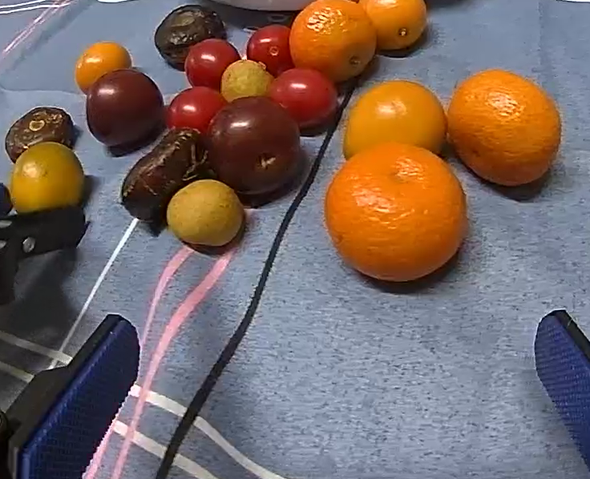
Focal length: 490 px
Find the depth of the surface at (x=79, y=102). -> 28.8 centimeters
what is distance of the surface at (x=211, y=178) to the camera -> 19.0 centimeters
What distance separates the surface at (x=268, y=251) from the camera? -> 18.4 centimeters
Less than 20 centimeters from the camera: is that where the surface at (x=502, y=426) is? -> yes
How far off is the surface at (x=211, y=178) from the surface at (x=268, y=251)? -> 3.7 centimeters
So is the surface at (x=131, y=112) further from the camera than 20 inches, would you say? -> no
